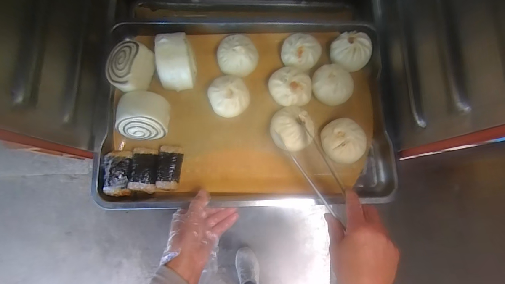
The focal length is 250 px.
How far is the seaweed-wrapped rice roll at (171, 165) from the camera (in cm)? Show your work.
Edges: (172, 145), (167, 190)
Actual span ≈ 8.9 cm
Span in the image = √((172 - 167)² + (190 - 145)²) = 45 px
Depth = focal length × actual span / span in the image = 250 × 8.9 / 45 = 49.4 cm
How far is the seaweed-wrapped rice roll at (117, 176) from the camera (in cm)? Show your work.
Edges: (117, 150), (116, 196)
Actual span ≈ 8.6 cm
Span in the image = √((117 - 116)² + (196 - 150)²) = 46 px
Depth = focal length × actual span / span in the image = 250 × 8.6 / 46 = 46.7 cm
